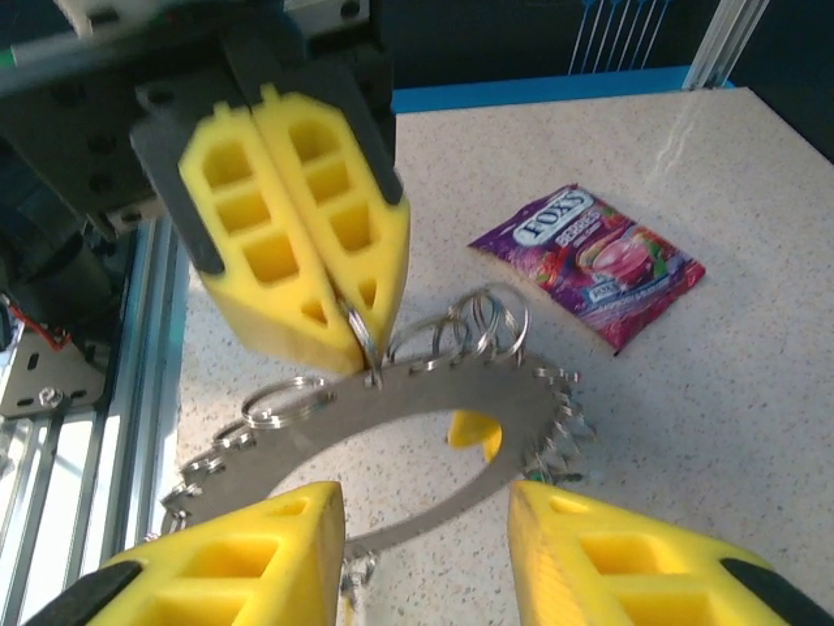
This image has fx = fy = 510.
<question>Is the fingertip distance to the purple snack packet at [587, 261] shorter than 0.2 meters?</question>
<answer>no</answer>
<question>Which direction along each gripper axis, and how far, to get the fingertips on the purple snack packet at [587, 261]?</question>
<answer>right: 0.140 meters; down: 0.077 meters; forward: 0.344 meters</answer>
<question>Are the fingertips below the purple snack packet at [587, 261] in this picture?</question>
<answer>yes</answer>
